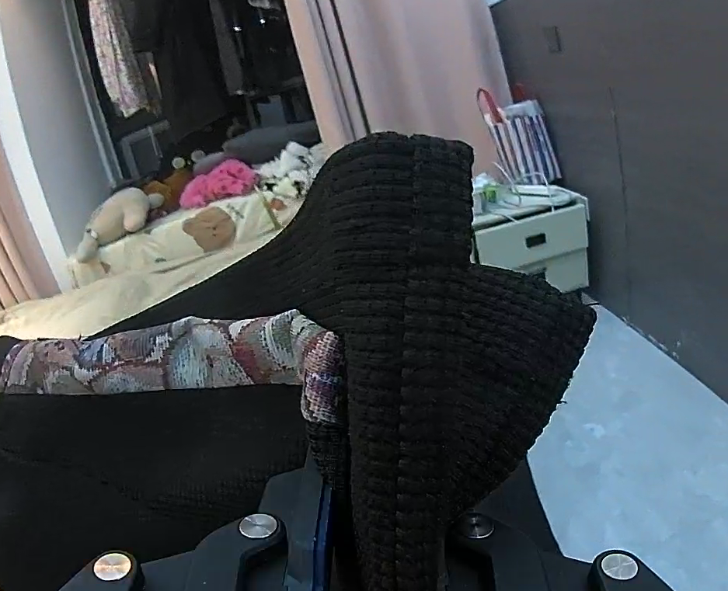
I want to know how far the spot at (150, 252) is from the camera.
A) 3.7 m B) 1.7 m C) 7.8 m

B

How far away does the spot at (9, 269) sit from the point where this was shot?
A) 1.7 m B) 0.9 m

A

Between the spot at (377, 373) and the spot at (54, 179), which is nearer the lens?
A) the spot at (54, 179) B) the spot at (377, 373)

B

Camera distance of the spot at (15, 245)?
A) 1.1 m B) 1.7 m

B

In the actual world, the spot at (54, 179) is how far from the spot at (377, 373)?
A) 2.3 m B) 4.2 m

A

